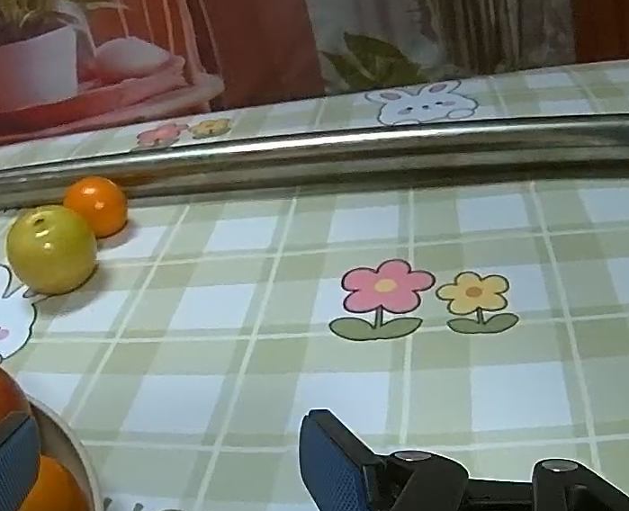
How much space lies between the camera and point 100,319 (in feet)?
1.045

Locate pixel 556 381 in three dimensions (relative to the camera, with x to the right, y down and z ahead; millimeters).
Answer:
(92, 45, 238)

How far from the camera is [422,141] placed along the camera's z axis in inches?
14.36

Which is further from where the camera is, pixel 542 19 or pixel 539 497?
pixel 542 19

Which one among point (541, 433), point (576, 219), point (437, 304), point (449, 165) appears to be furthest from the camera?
point (449, 165)

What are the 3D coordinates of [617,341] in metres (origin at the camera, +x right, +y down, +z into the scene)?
(0.122, 0.032, 0.247)

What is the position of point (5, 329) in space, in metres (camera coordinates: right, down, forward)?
(-0.159, 0.039, 0.322)

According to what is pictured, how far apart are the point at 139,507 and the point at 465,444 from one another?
0.376 feet

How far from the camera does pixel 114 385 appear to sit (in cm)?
27.5

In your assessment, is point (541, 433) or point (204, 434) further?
point (204, 434)

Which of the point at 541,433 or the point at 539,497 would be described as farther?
the point at 541,433

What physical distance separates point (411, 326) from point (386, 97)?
26.6 centimetres

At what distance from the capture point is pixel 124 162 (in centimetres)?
41.1

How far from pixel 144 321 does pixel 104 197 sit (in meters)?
0.100

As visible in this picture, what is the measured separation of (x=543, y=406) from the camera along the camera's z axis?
22.9 centimetres

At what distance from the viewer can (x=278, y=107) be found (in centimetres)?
52.7

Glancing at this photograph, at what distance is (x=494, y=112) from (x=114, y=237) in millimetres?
263

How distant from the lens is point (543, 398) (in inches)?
9.13

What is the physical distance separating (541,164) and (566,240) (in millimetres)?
66

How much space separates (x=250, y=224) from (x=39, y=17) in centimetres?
49.4

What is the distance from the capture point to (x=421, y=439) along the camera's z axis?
0.227m

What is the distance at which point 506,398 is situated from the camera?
0.235 m

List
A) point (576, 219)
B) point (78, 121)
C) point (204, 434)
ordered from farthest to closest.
point (78, 121), point (576, 219), point (204, 434)
